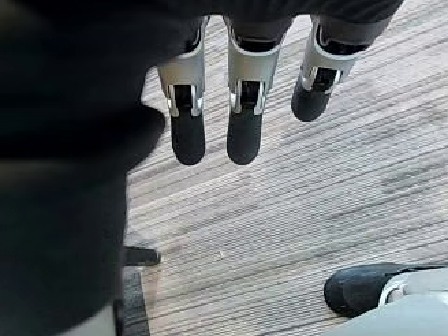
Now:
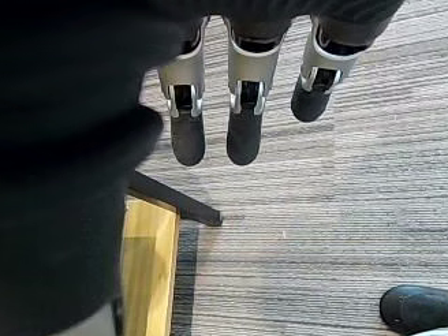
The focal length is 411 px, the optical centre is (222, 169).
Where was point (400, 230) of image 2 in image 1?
[324, 219]
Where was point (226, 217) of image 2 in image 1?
[162, 253]
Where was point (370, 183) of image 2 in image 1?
[287, 182]
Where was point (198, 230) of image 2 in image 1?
[139, 273]
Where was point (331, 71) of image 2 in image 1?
on the gripper
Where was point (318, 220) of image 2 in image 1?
[250, 230]
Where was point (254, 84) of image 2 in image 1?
on the gripper
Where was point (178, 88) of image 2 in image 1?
on the gripper
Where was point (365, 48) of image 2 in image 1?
on the gripper
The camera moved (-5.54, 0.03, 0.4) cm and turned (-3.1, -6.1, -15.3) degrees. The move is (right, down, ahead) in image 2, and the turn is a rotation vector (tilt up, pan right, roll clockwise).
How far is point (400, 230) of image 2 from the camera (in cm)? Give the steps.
Same point in image 1: (324, 219)
Lens distortion: small
With the camera's turn undone = (324, 219) rotated by (3.1, 6.1, 15.3) degrees = (356, 230)
Disparity in x = 356 - 400 = -44 px
Pixels from centre = 356 - 222 = 134 px
Depth = (focal length · move right - pixels from centre · move ahead) / disparity = (411 · (-5.54) - 134 · 0.4) / (-44) = (-2276.94 - 53.6) / (-44) = -2330.54 / (-44) = 53.0 cm
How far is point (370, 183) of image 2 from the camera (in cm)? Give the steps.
Same point in image 1: (287, 182)
Lens distortion: small
With the camera's turn undone = (287, 182) rotated by (3.1, 6.1, 15.3) degrees = (329, 183)
Disparity in x = 329 - 370 = -41 px
Pixels from centre = 329 - 222 = 107 px
Depth = (focal length · move right - pixels from centre · move ahead) / disparity = (411 · (-5.54) - 107 · 0.4) / (-41) = (-2276.94 - 42.8) / (-41) = -2319.74 / (-41) = 56.6 cm
